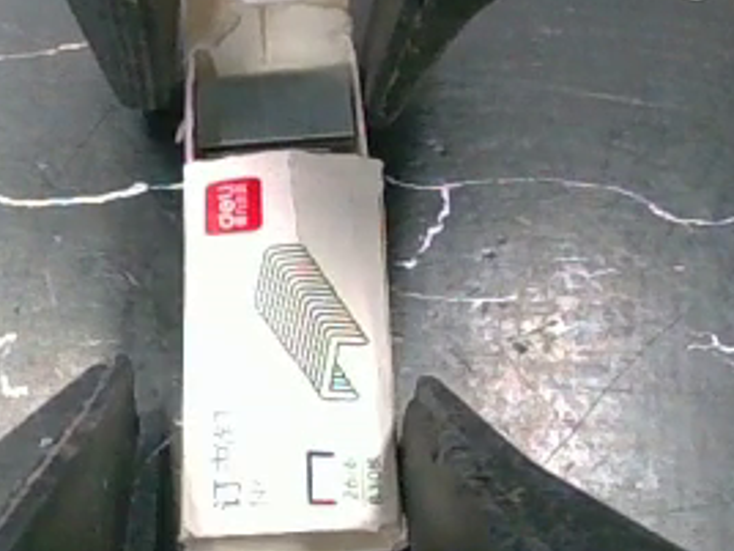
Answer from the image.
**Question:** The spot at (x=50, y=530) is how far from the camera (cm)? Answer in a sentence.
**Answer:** The depth of the spot at (x=50, y=530) is 8.9 centimeters.

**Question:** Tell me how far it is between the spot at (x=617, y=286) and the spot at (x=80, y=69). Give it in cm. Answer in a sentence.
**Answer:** Going straight from the spot at (x=617, y=286) to the spot at (x=80, y=69) covers 9.5 centimeters.

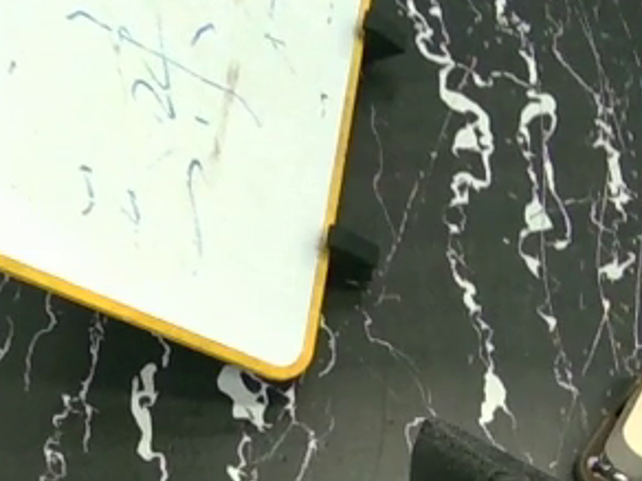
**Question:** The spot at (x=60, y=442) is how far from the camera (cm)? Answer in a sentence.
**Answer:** The depth of the spot at (x=60, y=442) is 42.7 centimeters.

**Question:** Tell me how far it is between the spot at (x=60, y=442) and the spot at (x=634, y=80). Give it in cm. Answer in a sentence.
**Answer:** Going straight from the spot at (x=60, y=442) to the spot at (x=634, y=80) covers 39.1 centimeters.

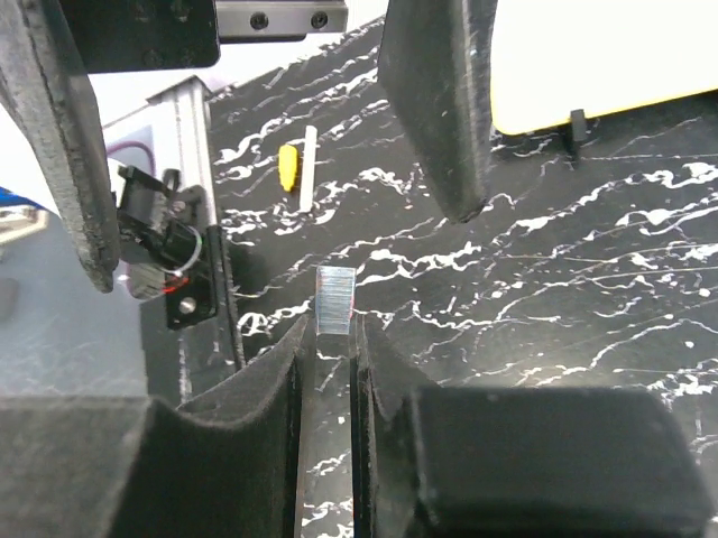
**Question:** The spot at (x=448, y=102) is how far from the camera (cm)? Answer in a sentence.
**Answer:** The depth of the spot at (x=448, y=102) is 11.4 centimeters.

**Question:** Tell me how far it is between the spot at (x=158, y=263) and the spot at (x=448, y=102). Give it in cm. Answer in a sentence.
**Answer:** Going straight from the spot at (x=158, y=263) to the spot at (x=448, y=102) covers 48.7 centimeters.

